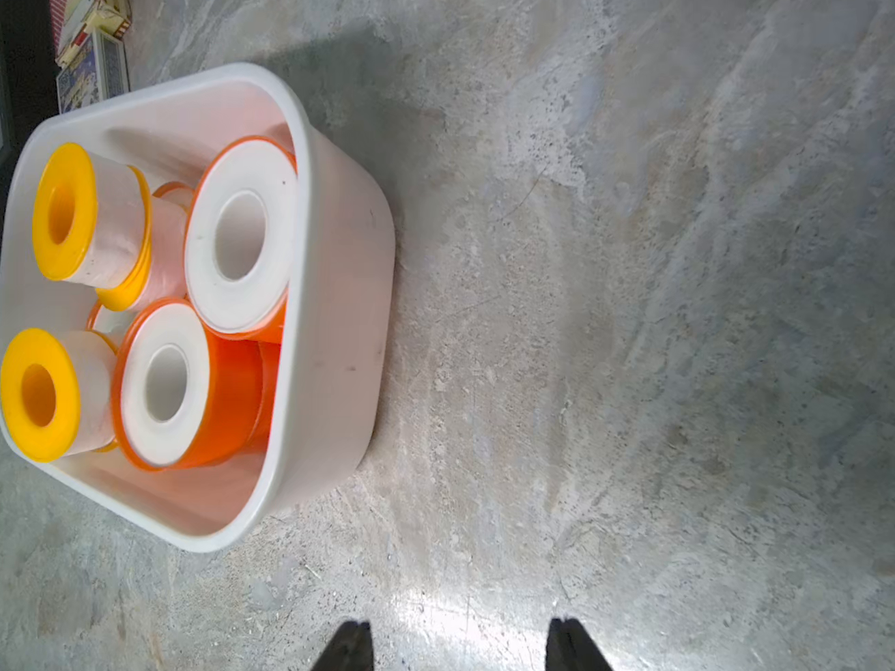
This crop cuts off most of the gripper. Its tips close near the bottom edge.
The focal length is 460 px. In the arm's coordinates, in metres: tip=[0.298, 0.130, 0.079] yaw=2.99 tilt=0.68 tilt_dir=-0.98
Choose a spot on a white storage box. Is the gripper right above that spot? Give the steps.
White storage box: pixel (164, 130)
Spot straight below the gripper: (556, 541)
Gap right in the picture ≈ -0.164 m
Gap up in the picture ≈ 0.157 m
Picture right, in the arm's axes = (cos(yaw), sin(yaw)) = (cos(2.99), sin(2.99)) = (-0.989, 0.151)
Picture up, in the arm's axes = (-sin(yaw), cos(yaw)) = (-0.151, -0.989)
Move = gap right · picture right + gap up · picture up = -0.164 · (-0.989, 0.151) + 0.157 · (-0.151, -0.989) = (0.138, -0.180) m
Target = tip + move = (0.298, 0.130) + (0.138, -0.180) = (0.436, -0.050) m
Distance to move = √(0.138² + (-0.180)²) = 0.227 m
Lined up (within 0.02 m)? 0.227 ≥ 0.02, so no
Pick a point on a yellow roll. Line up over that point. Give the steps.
Yellow roll: pixel (55, 375)
Spot straight below the gripper: (556, 541)
Gap right in the picture ≈ -0.224 m
Gap up in the picture ≈ 0.055 m
Picture right, in the arm's axes = (cos(yaw), sin(yaw)) = (cos(2.99), sin(2.99)) = (-0.989, 0.151)
Picture up, in the arm's axes = (-sin(yaw), cos(yaw)) = (-0.151, -0.989)
Move = gap right · picture right + gap up · picture up = -0.224 · (-0.989, 0.151) + 0.055 · (-0.151, -0.989) = (0.213, -0.088) m
Target = tip + move = (0.298, 0.130) + (0.213, -0.088) = (0.511, 0.042) m
Distance to move = √(0.213² + (-0.088)²) = 0.230 m
Lined up before moving (within 0.02 m)? 0.230 ≥ 0.02, so no
